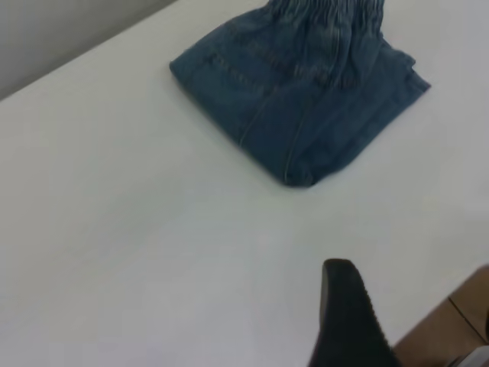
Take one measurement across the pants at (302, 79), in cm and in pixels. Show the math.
Actual size ≈ 26.0 cm
Edges: (229, 136), (382, 19)
Size in pixels = √((382 - 229)² + (136 - 19)²) = 193 px
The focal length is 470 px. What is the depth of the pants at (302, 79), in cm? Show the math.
Distance from the camera = focal length · actual size / size in pixels = 470 · 26.0 / 193 = 63.3 cm
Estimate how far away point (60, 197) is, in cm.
60.4
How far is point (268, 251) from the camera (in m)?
0.577
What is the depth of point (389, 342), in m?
0.537
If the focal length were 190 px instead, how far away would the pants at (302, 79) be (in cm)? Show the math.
Distance from the camera = focal length · actual size / size in pixels = 190 · 26.0 / 193 = 25.6 cm
